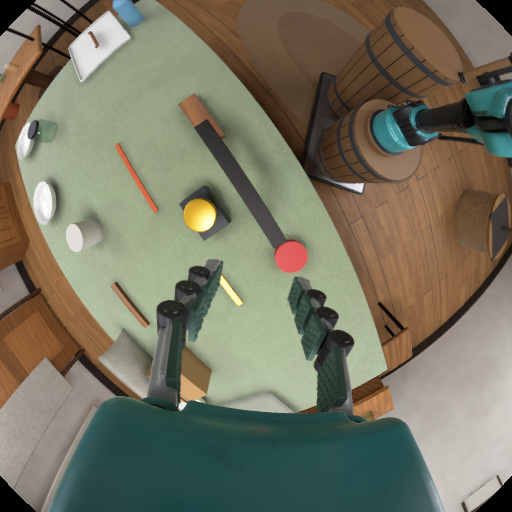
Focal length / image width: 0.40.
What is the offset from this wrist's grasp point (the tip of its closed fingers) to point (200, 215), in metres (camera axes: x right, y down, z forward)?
(-0.142, -0.129, 0.351)

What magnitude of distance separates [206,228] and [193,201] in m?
0.078

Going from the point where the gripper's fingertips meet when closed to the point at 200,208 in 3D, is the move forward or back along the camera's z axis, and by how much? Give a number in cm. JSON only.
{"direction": "forward", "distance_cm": 34.5}

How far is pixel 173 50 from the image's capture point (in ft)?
1.325

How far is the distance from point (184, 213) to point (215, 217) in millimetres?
84

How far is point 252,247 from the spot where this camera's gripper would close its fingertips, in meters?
0.484

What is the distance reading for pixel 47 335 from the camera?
1509 millimetres

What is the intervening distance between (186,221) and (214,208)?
0.082 m

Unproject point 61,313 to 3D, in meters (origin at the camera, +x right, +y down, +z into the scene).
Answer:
(-2.673, 0.790, 1.797)

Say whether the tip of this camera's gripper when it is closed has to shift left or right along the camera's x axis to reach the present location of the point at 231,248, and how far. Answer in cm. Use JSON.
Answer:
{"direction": "left", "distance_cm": 7.7}

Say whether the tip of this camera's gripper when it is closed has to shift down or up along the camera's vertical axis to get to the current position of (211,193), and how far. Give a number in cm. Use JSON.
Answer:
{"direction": "up", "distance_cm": 20.4}

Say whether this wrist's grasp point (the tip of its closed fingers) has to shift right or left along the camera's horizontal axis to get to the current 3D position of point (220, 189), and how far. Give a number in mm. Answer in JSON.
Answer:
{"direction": "left", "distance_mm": 105}

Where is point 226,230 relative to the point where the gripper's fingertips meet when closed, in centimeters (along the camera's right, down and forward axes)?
(-9.0, -10.4, 46.4)

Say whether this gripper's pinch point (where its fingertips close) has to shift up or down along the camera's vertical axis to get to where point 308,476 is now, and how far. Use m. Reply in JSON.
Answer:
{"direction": "down", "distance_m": 0.016}

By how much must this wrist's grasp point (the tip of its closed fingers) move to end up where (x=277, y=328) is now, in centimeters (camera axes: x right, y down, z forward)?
(8.0, 24.5, 57.7)

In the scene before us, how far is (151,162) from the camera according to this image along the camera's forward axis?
541mm

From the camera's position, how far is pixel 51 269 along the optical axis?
5.227 ft

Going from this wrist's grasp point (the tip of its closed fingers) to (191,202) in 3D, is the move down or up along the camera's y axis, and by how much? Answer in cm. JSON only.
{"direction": "up", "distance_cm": 16.2}

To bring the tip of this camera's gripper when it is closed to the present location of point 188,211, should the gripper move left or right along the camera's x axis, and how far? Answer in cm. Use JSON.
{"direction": "left", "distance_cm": 17.4}

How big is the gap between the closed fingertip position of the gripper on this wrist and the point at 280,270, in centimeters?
51.1
